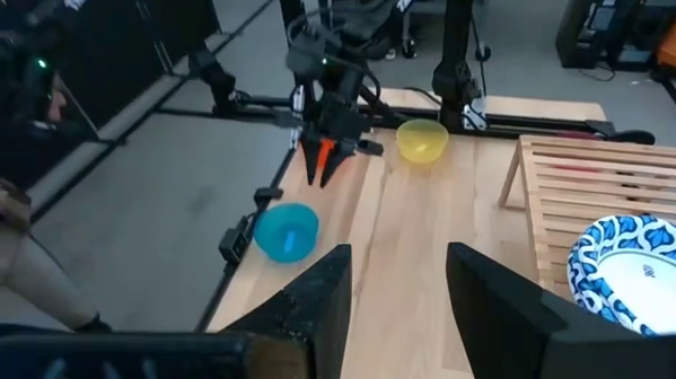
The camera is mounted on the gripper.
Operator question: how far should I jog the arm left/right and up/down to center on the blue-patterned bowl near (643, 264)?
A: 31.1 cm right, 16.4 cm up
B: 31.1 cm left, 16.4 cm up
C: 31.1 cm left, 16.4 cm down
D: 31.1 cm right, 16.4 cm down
D
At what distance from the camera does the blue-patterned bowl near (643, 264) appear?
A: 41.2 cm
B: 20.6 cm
A
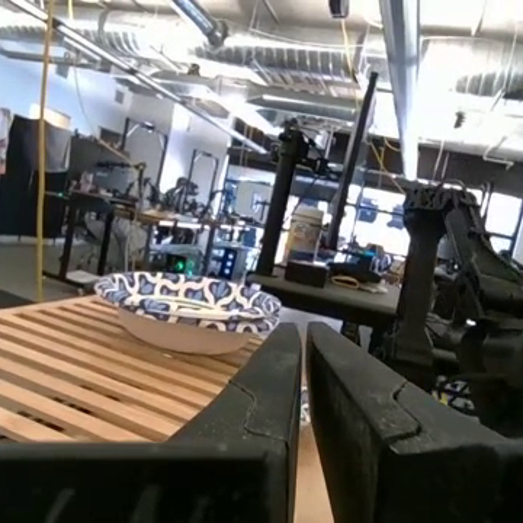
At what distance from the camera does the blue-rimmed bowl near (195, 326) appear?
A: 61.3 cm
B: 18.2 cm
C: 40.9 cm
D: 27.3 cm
C
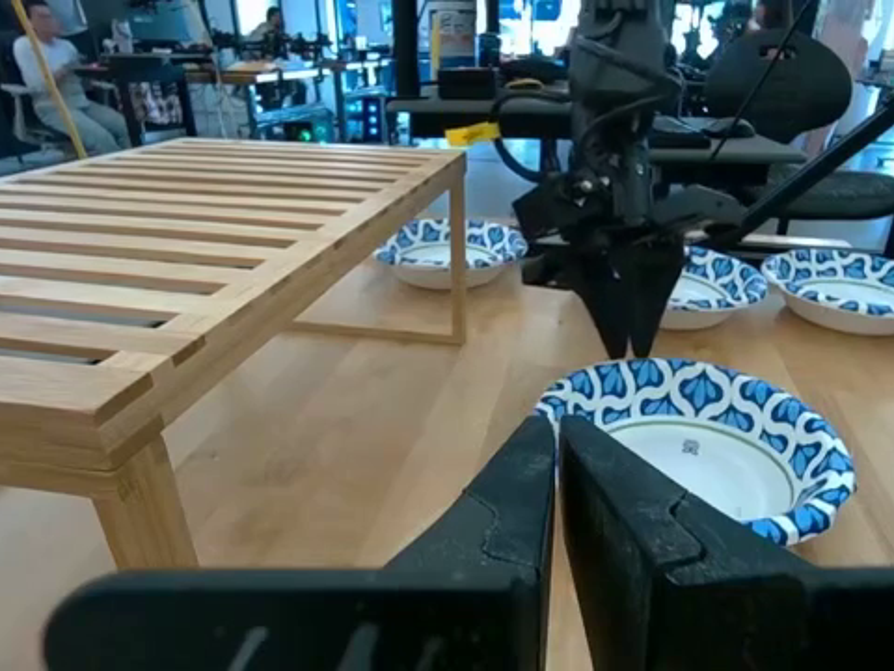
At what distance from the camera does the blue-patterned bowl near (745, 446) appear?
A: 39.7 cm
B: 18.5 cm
A
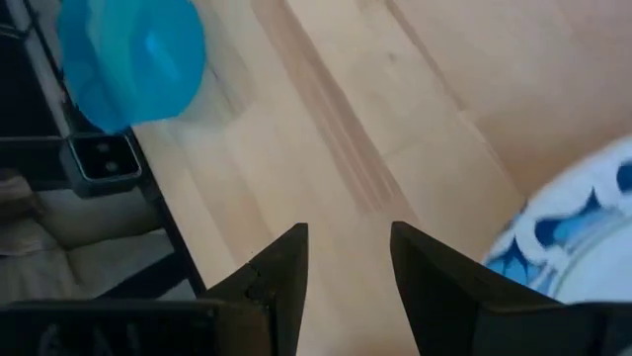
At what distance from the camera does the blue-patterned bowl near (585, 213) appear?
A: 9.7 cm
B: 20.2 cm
A
